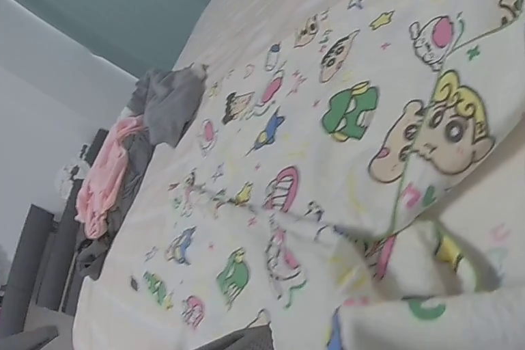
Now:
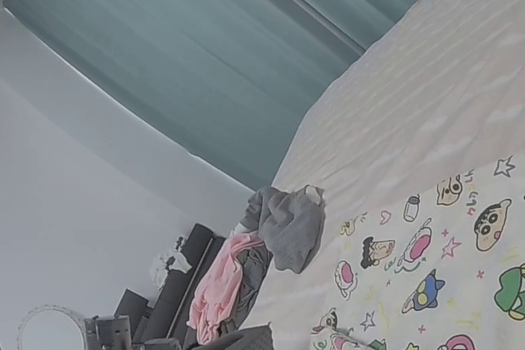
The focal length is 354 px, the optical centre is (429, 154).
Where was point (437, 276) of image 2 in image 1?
[279, 113]
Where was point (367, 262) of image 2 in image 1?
[228, 118]
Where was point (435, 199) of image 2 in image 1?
[293, 42]
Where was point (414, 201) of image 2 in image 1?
[275, 49]
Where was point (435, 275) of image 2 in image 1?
[277, 112]
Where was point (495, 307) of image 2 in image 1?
[321, 132]
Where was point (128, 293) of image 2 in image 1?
[33, 208]
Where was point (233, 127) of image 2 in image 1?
[135, 21]
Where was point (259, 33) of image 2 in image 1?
out of view
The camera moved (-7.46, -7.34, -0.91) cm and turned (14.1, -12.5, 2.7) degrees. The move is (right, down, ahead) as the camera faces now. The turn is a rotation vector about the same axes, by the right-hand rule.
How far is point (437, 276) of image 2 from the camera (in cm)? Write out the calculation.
Same point in image 1: (279, 113)
Lens distortion: too large to triangulate
Estimated depth ~ 34.0 cm
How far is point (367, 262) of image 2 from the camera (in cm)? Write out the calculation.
Same point in image 1: (228, 118)
Lens distortion: too large to triangulate
Estimated depth ~ 45.7 cm
